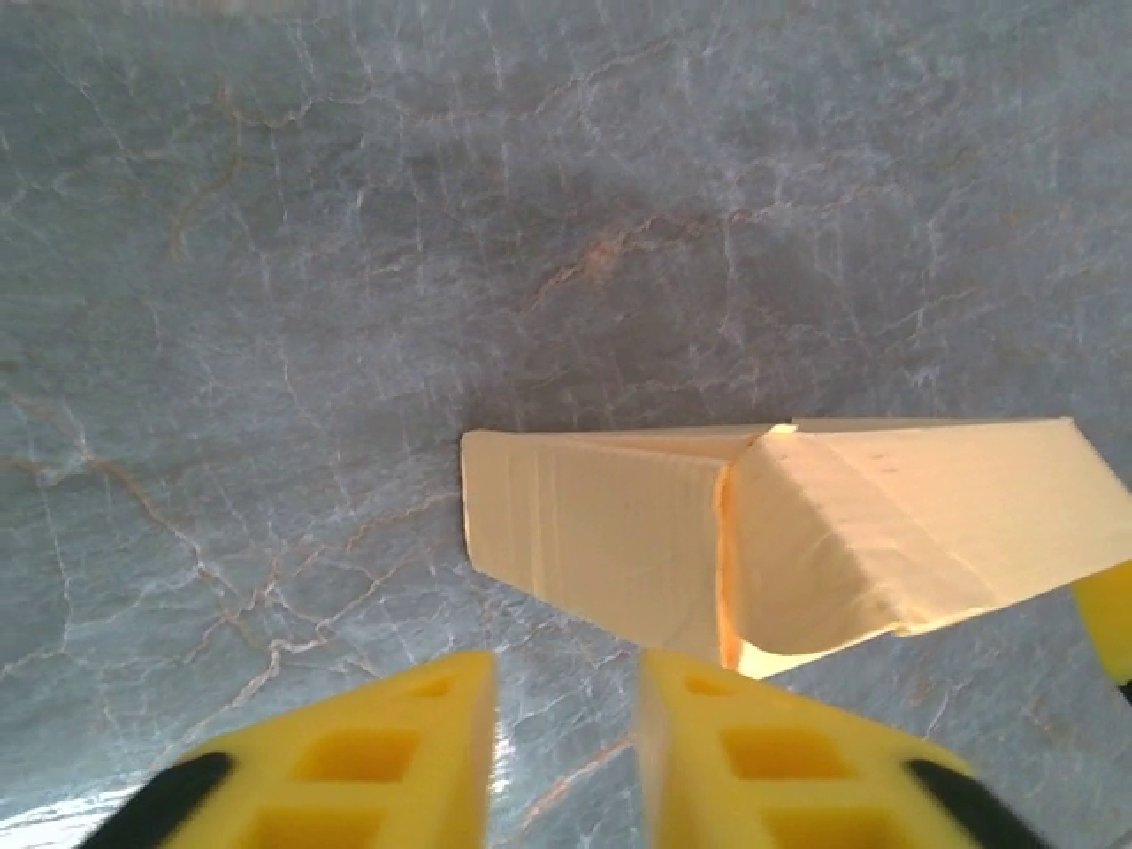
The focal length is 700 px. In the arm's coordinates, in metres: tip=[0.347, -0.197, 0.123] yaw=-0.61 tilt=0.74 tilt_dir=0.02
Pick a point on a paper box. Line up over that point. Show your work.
Paper box: pixel (756, 549)
Spot straight below the gripper: (319, 546)
Error right in the picture ~ 0.043 m
Error up in the picture ~ 0.012 m
Picture right, in the arm's axes = (cos(yaw), sin(yaw)) = (cos(-0.61), sin(-0.61)) = (0.820, -0.573)
Picture up, in the arm's axes = (-sin(yaw), cos(yaw)) = (0.573, 0.820)
Move = error right * picture right + error up * picture up = 0.043 * (0.820, -0.573) + 0.012 * (0.573, 0.820) = (0.042, -0.015) m
Target = tip + move = (0.347, -0.197) + (0.042, -0.015) = (0.389, -0.212) m
Length of the move = sqrt(0.042**2 + (-0.015)**2) = 0.045 m
Already lined up (within 0.02 m)? 0.045 >= 0.02, so no
